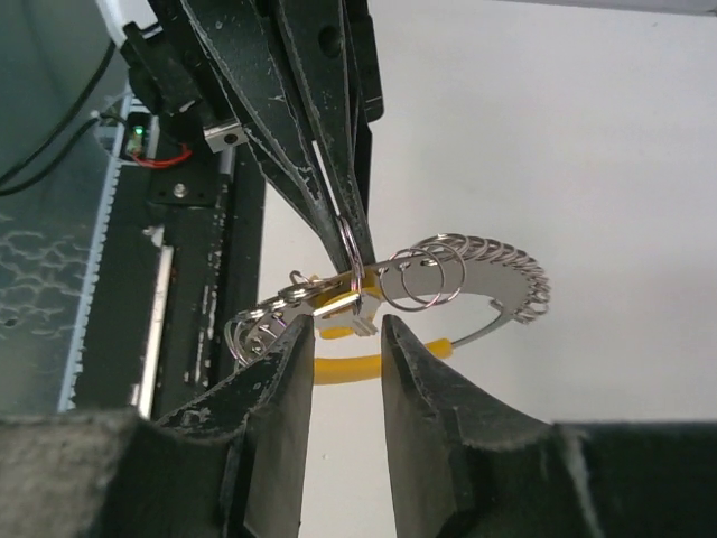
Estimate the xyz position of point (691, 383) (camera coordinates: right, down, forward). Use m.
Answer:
(0.338, 0.116, 0.488)

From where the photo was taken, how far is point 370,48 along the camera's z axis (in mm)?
189

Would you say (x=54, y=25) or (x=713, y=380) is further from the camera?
(x=54, y=25)

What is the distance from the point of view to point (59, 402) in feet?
1.39

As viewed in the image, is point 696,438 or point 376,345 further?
point 376,345

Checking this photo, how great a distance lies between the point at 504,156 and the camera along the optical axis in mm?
569

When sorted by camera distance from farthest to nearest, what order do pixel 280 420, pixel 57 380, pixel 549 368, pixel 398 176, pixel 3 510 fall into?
1. pixel 398 176
2. pixel 549 368
3. pixel 57 380
4. pixel 280 420
5. pixel 3 510

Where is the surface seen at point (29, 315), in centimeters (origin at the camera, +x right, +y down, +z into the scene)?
(-31.2, 4.4, 44.9)

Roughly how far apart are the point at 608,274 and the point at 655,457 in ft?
1.82

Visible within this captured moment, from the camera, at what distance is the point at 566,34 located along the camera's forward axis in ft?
2.14

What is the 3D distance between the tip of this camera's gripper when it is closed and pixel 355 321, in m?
0.02

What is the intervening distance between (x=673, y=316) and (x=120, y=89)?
2.184 ft

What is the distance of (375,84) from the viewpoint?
0.20 m

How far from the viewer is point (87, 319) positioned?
0.45 metres

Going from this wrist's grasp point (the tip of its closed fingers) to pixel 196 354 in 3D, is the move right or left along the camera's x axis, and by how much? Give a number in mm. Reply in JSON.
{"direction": "left", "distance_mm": 149}

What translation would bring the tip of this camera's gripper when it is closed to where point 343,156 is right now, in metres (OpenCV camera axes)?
(-0.001, -0.055, 0.011)

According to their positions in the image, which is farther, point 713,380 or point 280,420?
point 713,380

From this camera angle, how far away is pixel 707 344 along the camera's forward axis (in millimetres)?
504

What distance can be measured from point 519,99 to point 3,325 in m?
0.62

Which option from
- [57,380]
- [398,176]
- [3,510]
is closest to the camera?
[3,510]

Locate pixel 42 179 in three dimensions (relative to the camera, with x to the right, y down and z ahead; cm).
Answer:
(-33.4, -9.4, 50.0)

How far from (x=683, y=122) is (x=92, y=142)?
2.339 ft

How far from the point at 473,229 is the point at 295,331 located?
1.422 feet

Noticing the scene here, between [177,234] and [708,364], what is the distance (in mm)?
564

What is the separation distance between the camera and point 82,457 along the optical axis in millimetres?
31

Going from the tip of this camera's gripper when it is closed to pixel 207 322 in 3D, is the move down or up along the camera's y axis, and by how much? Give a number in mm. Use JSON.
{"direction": "down", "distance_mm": 34}

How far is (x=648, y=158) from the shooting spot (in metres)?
0.59
